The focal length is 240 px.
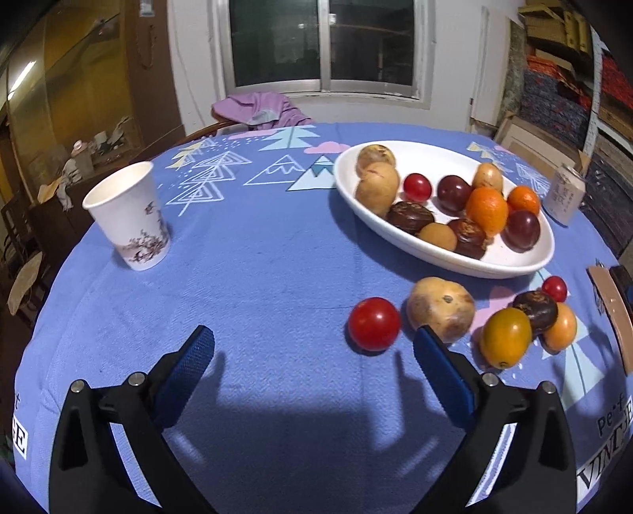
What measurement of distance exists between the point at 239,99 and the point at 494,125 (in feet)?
4.825

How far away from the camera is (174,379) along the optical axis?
69 mm

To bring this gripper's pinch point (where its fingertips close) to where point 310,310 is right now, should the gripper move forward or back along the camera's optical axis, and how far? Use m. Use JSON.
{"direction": "forward", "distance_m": 0.028}

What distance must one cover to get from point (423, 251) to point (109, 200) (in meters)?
0.227

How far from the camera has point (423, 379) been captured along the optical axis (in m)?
0.120

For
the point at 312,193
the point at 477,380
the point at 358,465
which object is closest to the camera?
the point at 477,380

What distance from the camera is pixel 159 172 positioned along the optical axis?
0.351 meters

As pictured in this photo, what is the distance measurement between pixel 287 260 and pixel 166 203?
0.668 ft

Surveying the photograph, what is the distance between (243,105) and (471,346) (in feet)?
3.561

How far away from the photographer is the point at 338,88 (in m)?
1.099

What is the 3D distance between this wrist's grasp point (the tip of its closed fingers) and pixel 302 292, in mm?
41

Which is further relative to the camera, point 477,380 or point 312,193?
point 312,193

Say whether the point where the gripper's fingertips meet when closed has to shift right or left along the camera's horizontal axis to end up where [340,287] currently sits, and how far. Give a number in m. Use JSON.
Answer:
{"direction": "right", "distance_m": 0.020}

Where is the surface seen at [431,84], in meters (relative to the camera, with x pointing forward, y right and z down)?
(0.968, 0.662, -0.977)

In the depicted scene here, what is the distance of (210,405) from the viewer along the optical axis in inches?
4.40

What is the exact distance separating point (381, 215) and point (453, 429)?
165mm

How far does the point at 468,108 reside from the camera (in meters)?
1.022

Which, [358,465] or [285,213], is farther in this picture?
[285,213]

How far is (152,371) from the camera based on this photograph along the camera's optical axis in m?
0.067

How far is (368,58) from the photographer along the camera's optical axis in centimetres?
97.5

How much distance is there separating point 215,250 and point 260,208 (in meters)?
0.071

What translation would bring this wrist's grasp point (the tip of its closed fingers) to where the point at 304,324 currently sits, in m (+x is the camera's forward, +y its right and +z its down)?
(0.021, -0.005, 0.006)

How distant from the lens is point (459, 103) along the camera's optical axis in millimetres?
1013

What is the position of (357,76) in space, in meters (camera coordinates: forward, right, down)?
(1.061, 0.253, -1.028)

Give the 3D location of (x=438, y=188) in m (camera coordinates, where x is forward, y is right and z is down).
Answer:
(0.219, 0.130, -0.075)

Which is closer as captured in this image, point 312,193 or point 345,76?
point 312,193

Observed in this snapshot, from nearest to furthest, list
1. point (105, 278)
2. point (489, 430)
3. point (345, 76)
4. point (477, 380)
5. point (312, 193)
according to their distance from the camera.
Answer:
point (489, 430), point (477, 380), point (105, 278), point (312, 193), point (345, 76)
